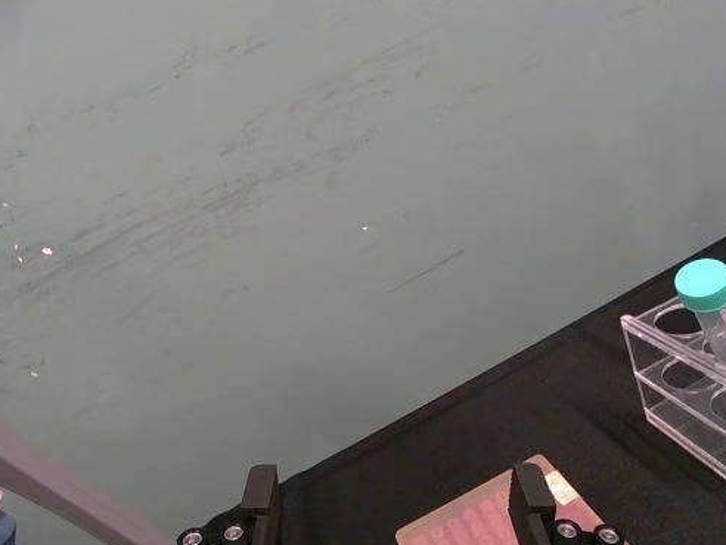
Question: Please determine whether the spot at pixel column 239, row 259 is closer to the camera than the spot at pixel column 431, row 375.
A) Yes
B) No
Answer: A

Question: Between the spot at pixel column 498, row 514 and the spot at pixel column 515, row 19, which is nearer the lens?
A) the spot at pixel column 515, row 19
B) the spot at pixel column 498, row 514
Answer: B

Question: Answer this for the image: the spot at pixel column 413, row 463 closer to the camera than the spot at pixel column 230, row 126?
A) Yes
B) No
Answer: A

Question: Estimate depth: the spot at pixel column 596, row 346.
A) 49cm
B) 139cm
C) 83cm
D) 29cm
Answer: A

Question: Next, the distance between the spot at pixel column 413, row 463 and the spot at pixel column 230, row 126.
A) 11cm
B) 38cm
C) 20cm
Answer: B

